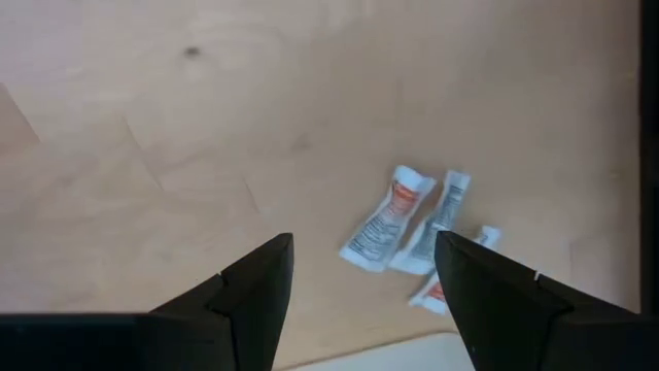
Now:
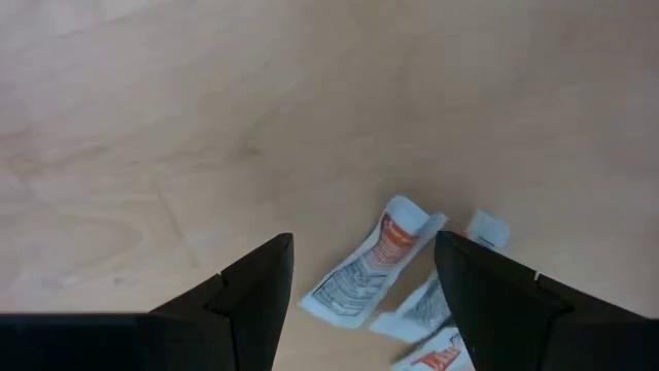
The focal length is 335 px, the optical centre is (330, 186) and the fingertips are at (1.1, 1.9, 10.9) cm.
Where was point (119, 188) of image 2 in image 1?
[216, 178]
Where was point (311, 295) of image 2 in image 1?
[346, 246]
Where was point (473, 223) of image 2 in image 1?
[447, 179]
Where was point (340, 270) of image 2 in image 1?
[366, 224]
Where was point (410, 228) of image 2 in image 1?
[411, 186]
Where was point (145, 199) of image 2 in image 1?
[233, 185]
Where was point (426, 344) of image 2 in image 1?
[431, 279]
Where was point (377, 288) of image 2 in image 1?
[393, 236]
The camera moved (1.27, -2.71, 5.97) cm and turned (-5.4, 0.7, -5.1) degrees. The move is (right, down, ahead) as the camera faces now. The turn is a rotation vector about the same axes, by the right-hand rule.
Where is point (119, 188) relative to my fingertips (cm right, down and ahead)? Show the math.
In image 1: (216, 178)
Lens distortion: small
Without the rotation = (216, 178) rotated by (5.4, -0.7, 5.1) degrees = (213, 136)
Disparity in x = 213 − 119 = 94 px
Pixels from centre = 213 − 330 = -117 px
Depth = (focal length × move right − pixels from centre × move ahead) ÷ disparity = (335 × 1.27 − (-117) × 5.97) ÷ 94 = (425.45 − (-698.49)) ÷ 94 = 1123.94 ÷ 94 = 12.0 cm
Right of the camera = (x − centre x) × depth ÷ focal length = (119 − 330) × 12.0 ÷ 335 = -7.6 cm
Down from the camera = (y − centre y) × depth ÷ focal length = (188 − 186) × 12.0 ÷ 335 = 0.1 cm
From the fingertips = (right, down, depth) − fingertips = (-7.6, 0.1, 12.0) − (1.1, 1.9, 10.9) = (-8.7, -1.8, 1.1) cm
Between the fingers? no
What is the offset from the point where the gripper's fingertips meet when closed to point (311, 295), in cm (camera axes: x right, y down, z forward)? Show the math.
In image 1: (346, 246)
Lens distortion: small
Without the rotation = (346, 246) rotated by (5.4, -0.7, 5.1) degrees = (338, 215)
Disparity in y = 215 − 295 = -80 px
Pixels from centre = 215 − 186 = 29 px
Depth = (focal length × move down − pixels from centre × move ahead) ÷ disparity = (335 × (-2.71) − 29 × 5.97) ÷ (-80) = (-907.85 − 173.13) ÷ (-80) = -1080.98 ÷ (-80) = 13.5 cm
Right of the camera = (x − centre x) × depth ÷ focal length = (311 − 330) × 13.5 ÷ 335 = -0.8 cm
Down from the camera = (y − centre y) × depth ÷ focal length = (295 − 186) × 13.5 ÷ 335 = 4.4 cm
From the fingertips = (right, down, depth) − fingertips = (-0.8, 4.4, 13.5) − (1.1, 1.9, 10.9) = (-1.9, 2.5, 2.6) cm
Between the fingers? no
